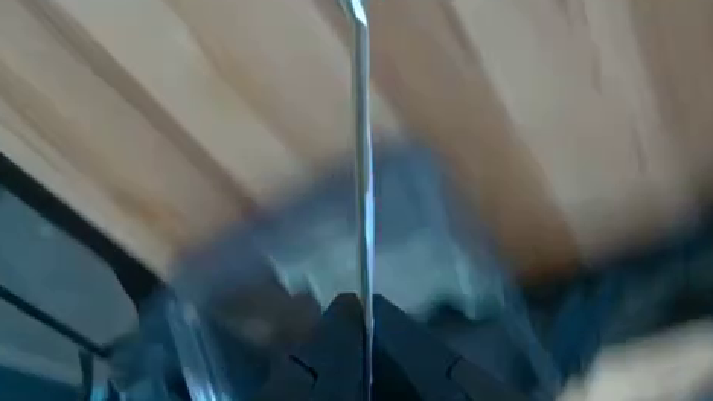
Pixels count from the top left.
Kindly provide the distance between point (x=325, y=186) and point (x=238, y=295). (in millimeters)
104 mm
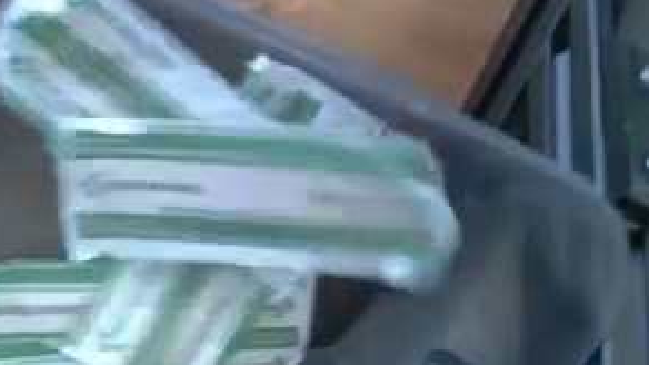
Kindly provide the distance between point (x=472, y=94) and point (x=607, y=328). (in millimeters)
79 mm
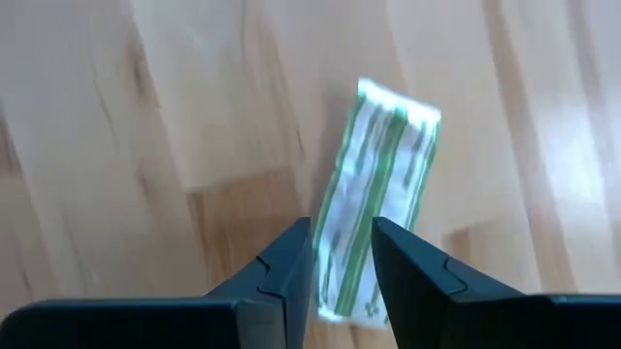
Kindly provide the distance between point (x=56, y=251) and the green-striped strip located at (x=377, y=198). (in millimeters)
110 mm
